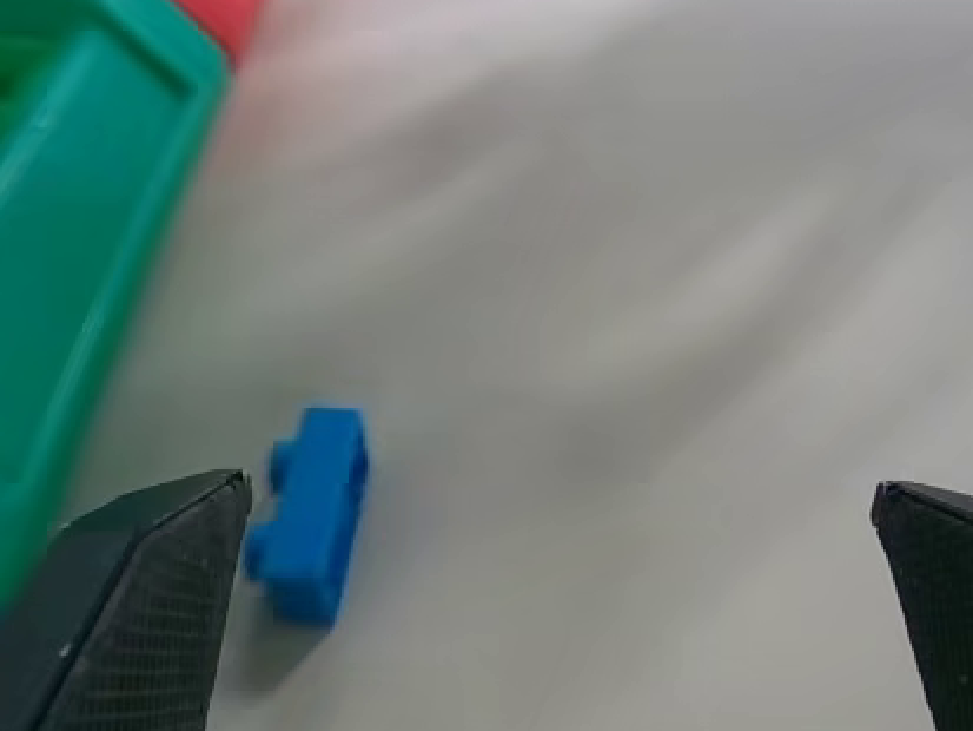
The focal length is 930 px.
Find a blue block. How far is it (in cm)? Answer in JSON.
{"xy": [312, 510], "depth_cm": 14.6}
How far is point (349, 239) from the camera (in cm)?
19.5
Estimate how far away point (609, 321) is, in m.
0.18
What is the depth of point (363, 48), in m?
0.24
